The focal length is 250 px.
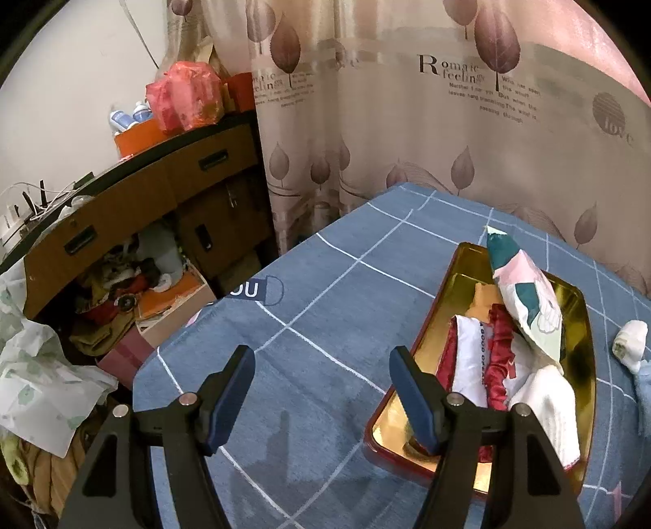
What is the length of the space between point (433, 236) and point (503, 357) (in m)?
0.24

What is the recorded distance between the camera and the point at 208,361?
0.21 meters

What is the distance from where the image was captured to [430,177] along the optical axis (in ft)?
1.50

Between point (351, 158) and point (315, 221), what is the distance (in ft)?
0.87

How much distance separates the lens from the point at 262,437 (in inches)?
6.34

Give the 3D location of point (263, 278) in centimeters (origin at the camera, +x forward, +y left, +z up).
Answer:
(28.5, 6.8, 0.3)

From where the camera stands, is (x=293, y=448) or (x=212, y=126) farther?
(x=212, y=126)

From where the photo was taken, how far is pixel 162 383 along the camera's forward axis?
0.20 metres

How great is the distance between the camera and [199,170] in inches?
22.24

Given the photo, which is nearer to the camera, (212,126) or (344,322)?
(344,322)

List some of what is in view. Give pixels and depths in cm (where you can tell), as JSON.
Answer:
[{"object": "cloth-covered table", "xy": [325, 309], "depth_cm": 25.6}, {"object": "green-pink packet", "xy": [528, 300], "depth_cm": 12.6}, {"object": "wooden desk", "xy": [122, 212], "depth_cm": 43.8}, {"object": "leaf-print curtain", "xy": [407, 121], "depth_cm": 39.9}, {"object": "white knit glove", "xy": [550, 411]}, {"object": "white bag", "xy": [38, 378]}]

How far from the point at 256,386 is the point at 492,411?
0.18 m

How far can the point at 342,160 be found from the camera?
511mm

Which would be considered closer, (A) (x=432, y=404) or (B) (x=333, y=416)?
(A) (x=432, y=404)

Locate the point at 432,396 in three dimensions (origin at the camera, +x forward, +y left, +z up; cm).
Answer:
(7.5, -3.9, -4.0)

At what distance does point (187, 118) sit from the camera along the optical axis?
1.618 ft

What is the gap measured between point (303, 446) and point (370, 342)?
0.11 m

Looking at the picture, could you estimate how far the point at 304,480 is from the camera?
0.439 feet
